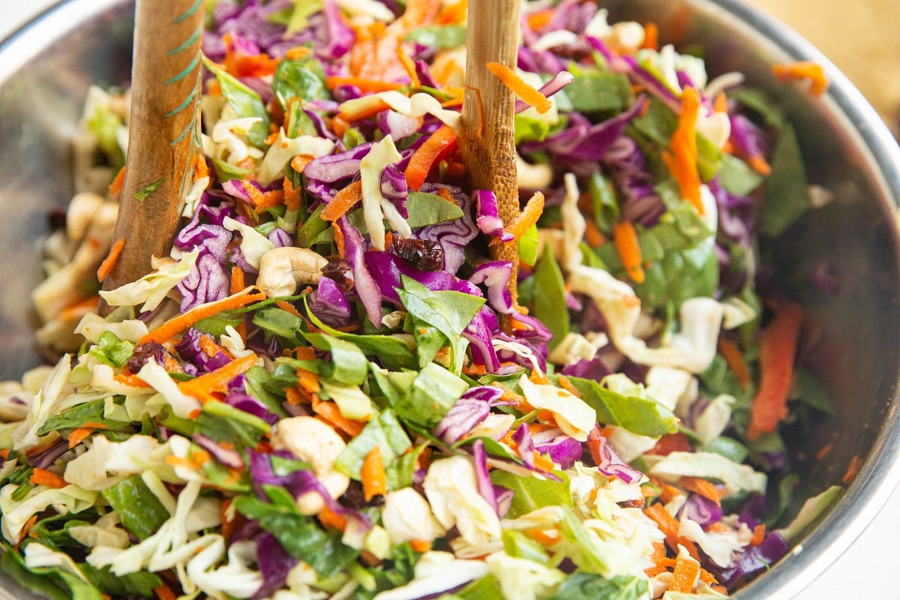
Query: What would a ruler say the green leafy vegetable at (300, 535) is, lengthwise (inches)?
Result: about 1.3 in
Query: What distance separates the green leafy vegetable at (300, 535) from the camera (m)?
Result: about 0.299 m
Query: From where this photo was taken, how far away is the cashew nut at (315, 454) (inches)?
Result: about 11.9 in
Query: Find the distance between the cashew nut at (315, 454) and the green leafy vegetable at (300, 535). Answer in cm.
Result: about 2.1 cm
